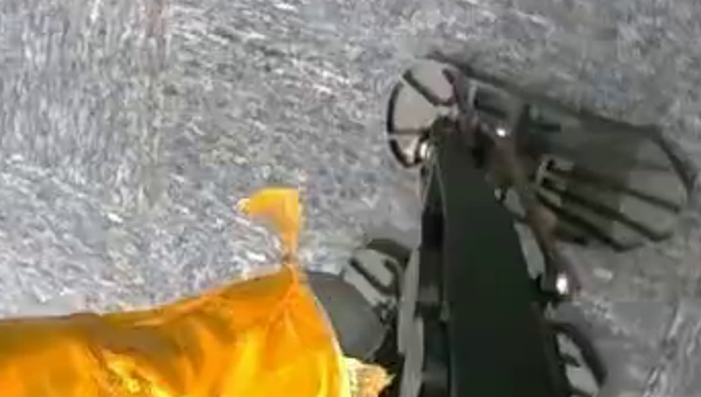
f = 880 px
**Guess how far pixel (614, 275) is from the lens.
[1] 692 mm [2] 1251 mm**
1

**Can you tell how far pixel (64, 217) is from the camera?
[1] 2666 mm [2] 1635 mm [3] 615 mm [4] 1003 mm**
4

**Let me know the depth of pixel (37, 127).
[1] 2088 mm [2] 209 mm [3] 450 mm [4] 969 mm**
4

**what depth is pixel (362, 105) at
[1] 1175 mm [2] 307 mm [3] 480 mm [4] 751 mm**
4

